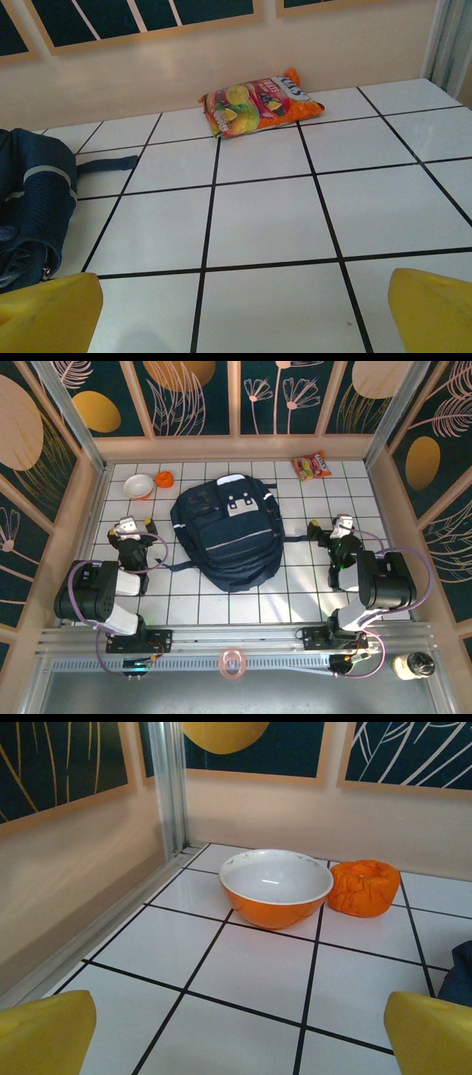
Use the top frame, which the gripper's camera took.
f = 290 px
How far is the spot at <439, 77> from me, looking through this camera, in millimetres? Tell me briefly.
About 426 mm.
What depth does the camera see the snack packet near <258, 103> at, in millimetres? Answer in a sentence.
The depth is 364 mm.
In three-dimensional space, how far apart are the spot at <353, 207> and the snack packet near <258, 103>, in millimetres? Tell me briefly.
Roughly 183 mm in a straight line.
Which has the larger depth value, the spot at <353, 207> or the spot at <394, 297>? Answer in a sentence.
The spot at <353, 207> is the farther one.
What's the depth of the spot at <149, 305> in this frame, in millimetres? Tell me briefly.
About 200 mm from the camera.
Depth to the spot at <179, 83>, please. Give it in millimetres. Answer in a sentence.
Its depth is about 468 mm.
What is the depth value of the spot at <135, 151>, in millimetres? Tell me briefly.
Depth: 375 mm.
